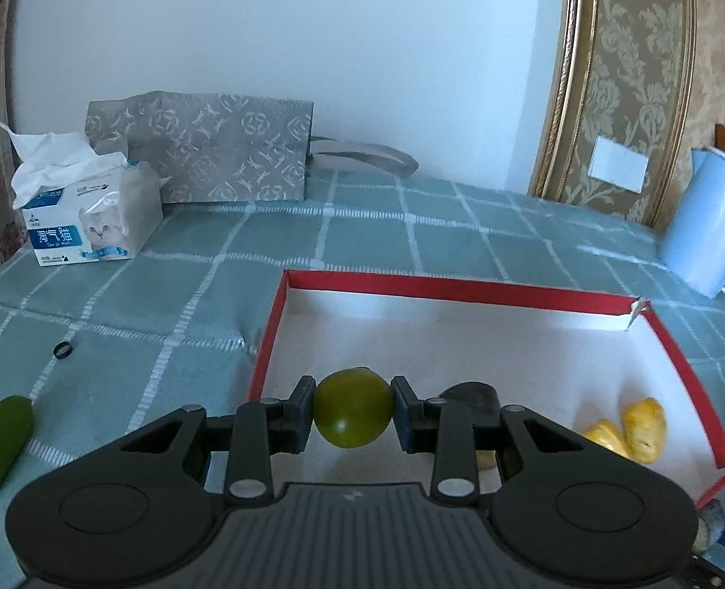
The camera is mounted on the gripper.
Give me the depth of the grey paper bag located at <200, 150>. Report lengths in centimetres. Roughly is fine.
34 cm
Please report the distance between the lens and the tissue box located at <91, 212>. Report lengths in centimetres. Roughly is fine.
24 cm
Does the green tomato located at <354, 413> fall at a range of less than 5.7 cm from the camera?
No
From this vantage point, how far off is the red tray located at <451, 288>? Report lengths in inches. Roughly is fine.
10 in
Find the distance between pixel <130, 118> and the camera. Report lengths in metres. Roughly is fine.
0.31 m
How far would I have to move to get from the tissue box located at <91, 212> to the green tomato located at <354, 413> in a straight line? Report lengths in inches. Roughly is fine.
11 in
